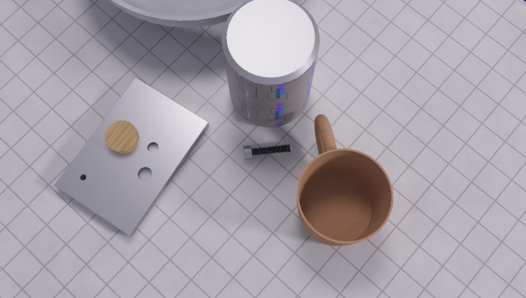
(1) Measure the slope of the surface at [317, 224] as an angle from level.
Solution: 0°
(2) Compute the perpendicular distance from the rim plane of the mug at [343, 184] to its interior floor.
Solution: 6.0 centimetres
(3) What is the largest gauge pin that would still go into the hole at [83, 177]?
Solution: 0.5 centimetres
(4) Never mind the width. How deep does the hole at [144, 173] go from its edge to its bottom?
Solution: 0.7 centimetres
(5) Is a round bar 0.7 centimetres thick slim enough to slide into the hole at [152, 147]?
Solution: yes
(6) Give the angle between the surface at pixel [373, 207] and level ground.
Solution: 82°
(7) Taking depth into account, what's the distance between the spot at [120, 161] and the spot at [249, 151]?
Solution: 11.4 centimetres
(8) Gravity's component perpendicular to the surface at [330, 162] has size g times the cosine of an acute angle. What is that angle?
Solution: 85°
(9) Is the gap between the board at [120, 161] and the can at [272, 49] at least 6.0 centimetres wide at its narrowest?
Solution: no
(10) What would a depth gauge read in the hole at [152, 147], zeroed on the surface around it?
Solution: 0.6 centimetres
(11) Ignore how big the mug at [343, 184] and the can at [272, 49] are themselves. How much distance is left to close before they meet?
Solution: 1.8 centimetres
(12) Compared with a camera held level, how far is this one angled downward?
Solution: 74°
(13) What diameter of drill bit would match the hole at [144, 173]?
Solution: 1.3 centimetres
